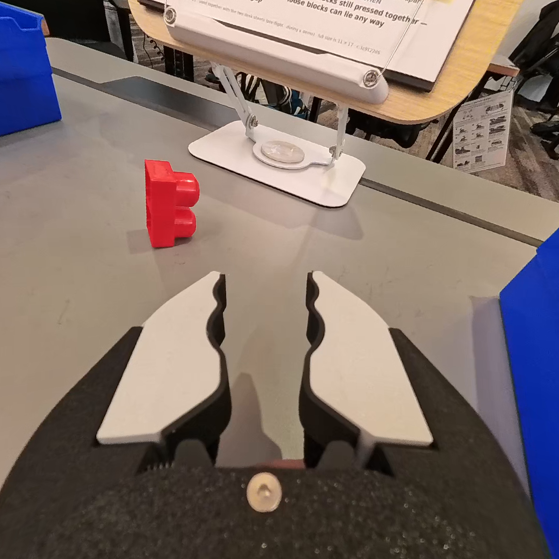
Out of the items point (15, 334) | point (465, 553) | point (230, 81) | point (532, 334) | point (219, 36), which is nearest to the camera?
point (465, 553)

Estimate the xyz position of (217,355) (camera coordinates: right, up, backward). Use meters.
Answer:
(-0.018, -0.022, -0.080)

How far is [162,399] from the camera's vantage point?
2.61 inches

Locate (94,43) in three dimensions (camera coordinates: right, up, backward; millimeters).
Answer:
(-820, 1032, -1279)

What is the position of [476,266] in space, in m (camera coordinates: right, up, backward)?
(0.213, 0.013, -0.322)

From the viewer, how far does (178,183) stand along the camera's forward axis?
0.741ft

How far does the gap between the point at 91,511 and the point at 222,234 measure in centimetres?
25.3

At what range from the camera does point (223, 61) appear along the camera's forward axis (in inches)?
11.25

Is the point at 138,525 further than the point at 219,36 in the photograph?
No

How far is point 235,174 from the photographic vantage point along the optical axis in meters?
0.367

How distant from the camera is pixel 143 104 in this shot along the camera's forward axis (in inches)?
18.65

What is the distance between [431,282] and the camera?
0.946ft

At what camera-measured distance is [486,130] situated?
1.888 metres

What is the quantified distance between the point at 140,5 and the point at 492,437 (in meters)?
0.423

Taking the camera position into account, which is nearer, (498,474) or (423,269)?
(498,474)

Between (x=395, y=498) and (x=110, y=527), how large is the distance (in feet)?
0.155

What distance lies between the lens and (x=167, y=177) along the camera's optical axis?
0.704 ft

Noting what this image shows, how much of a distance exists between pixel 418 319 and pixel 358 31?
24.3cm

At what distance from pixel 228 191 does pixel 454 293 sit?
0.862ft

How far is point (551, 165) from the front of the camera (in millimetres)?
3094

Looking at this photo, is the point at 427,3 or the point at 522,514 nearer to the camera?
the point at 522,514

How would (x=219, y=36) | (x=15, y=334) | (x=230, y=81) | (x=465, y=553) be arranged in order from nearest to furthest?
(x=465, y=553)
(x=15, y=334)
(x=219, y=36)
(x=230, y=81)

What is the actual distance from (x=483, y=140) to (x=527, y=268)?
214.9cm
